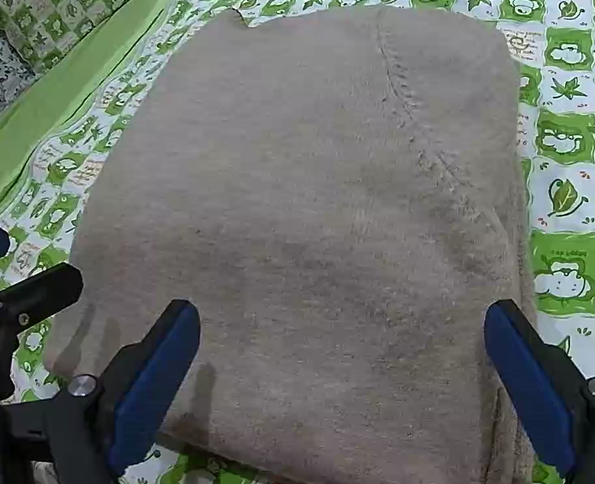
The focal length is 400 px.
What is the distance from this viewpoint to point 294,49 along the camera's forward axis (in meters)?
0.23

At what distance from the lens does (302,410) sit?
0.14 meters

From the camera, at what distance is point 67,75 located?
1.605ft

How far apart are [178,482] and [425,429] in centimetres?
11.8

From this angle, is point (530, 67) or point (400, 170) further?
point (530, 67)

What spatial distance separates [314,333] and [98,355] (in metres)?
0.10

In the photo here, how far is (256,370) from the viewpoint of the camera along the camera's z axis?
14.6 centimetres

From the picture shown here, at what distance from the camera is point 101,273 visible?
0.602 feet

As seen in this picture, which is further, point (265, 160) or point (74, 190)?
point (74, 190)

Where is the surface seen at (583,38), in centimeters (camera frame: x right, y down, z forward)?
(21.9, -15.2, 22.5)

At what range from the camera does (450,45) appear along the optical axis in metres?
0.20

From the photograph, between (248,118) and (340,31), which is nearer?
(248,118)

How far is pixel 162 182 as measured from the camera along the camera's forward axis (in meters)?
0.19

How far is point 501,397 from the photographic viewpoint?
11.4 centimetres

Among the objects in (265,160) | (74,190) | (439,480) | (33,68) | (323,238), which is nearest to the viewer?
(439,480)

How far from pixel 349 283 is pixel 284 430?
5.9 cm

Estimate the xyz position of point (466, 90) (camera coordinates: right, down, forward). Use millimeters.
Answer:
(84, -75, 179)

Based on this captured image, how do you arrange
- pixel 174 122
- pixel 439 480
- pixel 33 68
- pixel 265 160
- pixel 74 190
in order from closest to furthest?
pixel 439 480
pixel 265 160
pixel 174 122
pixel 74 190
pixel 33 68

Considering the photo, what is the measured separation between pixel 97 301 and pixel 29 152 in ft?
1.05

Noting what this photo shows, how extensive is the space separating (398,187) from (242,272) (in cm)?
7.1

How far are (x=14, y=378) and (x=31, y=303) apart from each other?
0.483 ft

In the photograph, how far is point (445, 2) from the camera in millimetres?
285

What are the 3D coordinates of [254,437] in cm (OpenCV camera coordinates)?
(-1.7, 7.1, 13.4)
